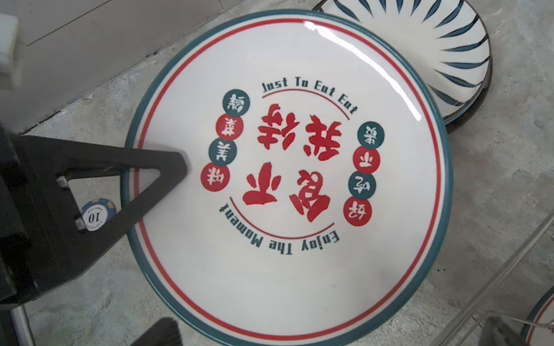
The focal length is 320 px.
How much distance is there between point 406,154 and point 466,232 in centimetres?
14.6

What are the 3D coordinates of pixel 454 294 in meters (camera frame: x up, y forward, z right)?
(-0.102, 0.277, 0.162)

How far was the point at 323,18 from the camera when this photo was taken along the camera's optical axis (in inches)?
8.52

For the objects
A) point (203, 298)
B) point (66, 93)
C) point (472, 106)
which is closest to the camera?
point (203, 298)

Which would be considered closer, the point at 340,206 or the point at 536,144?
the point at 340,206

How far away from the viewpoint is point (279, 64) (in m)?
0.226

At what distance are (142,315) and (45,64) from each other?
12.96 inches

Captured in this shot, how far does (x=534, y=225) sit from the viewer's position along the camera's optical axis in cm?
28.0

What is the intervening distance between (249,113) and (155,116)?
0.064 meters

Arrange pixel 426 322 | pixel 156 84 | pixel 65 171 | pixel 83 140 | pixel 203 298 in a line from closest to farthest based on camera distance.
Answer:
pixel 65 171
pixel 203 298
pixel 156 84
pixel 426 322
pixel 83 140

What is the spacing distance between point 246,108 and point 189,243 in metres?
0.092

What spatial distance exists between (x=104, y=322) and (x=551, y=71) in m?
0.533

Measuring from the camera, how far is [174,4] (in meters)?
0.476

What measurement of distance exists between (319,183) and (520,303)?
21.7cm

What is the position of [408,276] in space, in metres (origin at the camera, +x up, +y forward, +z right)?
(-0.060, 0.193, 0.082)

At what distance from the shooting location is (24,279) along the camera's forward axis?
0.170 meters

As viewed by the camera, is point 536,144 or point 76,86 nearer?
point 536,144

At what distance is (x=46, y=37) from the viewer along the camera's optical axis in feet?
1.408

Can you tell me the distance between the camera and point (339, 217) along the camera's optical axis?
0.703ft

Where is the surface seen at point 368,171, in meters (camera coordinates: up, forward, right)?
(0.001, 0.212, 0.063)

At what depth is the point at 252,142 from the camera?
0.230 metres

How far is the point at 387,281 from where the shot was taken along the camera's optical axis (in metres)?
0.197

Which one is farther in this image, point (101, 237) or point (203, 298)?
point (203, 298)
